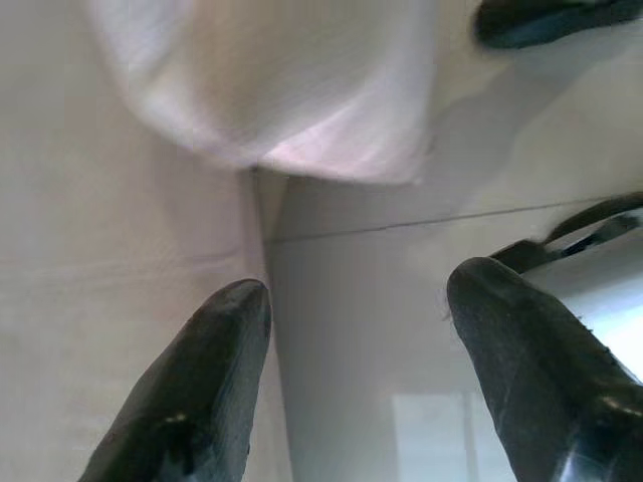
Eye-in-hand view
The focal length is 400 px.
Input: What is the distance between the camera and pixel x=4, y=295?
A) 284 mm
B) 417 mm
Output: A
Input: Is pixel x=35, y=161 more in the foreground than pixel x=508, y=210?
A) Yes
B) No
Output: A
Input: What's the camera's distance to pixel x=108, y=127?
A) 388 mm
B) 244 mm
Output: B
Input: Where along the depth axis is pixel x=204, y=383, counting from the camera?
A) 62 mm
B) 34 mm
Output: A
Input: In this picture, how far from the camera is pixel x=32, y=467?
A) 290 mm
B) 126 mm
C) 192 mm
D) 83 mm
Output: A
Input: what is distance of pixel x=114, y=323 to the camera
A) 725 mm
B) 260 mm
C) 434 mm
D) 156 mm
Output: B
